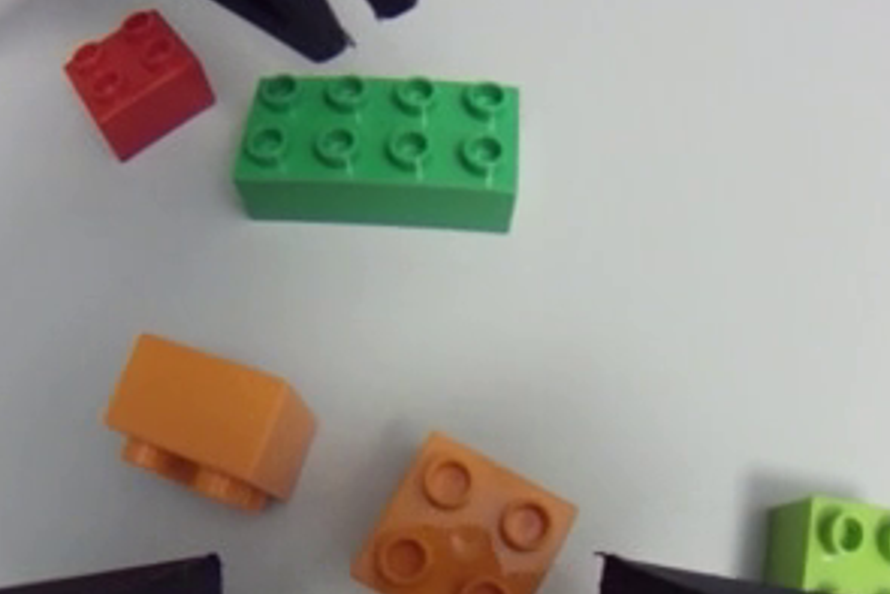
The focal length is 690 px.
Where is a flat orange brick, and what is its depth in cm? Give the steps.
Pixel: (469, 541)
Edge pixels: (387, 501), (540, 584)
Apparent size = sqrt((540 - 387)**2 + (584 - 501)**2) = 174 px
Physical size ~ 3.2 cm
Depth = focal length * physical size / apparent size = 690 * 3.2 / 174 = 12.7 cm
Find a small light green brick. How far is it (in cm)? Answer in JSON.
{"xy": [843, 541], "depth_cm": 12.0}
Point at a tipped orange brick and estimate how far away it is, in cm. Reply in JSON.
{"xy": [215, 423], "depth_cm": 11.6}
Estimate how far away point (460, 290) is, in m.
0.16
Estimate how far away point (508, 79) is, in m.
0.17
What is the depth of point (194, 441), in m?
0.12
